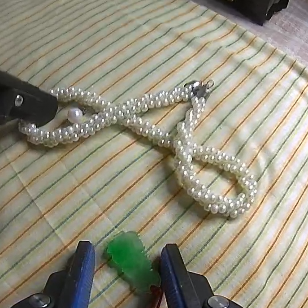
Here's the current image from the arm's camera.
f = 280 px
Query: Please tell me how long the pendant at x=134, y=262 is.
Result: 31 mm
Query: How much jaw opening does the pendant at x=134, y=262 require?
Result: 16 mm
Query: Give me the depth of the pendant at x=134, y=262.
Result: 121 mm
